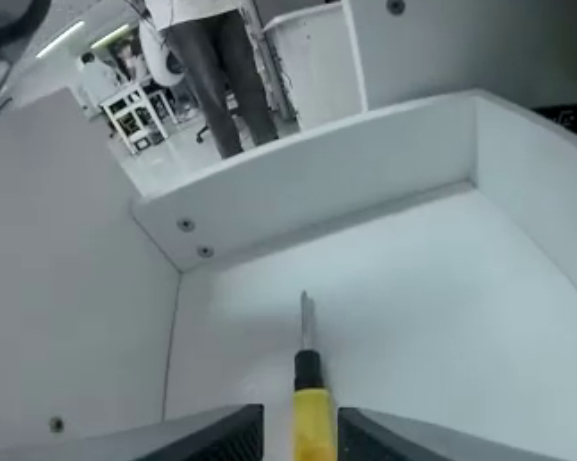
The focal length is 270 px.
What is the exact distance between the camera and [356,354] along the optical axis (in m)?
0.148

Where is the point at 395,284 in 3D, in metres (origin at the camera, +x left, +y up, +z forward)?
(-0.073, -0.036, 0.172)

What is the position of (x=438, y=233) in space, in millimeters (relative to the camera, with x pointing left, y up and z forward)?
(-114, 1, 191)

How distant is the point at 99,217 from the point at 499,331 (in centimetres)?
27.1

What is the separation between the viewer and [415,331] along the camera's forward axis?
145 mm

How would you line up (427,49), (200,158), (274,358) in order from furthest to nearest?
(200,158)
(427,49)
(274,358)

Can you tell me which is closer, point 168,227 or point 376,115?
point 376,115

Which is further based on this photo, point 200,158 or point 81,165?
point 200,158

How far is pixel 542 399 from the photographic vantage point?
9.2 centimetres

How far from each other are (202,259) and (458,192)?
0.237 metres

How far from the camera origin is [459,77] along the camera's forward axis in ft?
0.648

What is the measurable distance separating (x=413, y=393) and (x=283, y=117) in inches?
92.01

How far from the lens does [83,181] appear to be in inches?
6.55

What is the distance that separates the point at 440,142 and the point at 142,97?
145.50 inches

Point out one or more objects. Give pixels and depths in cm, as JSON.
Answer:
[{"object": "open white drawer", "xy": [504, 345], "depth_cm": 12.0}]

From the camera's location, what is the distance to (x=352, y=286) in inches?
7.17

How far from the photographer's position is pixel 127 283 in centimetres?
17.7

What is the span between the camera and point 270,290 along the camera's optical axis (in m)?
0.202
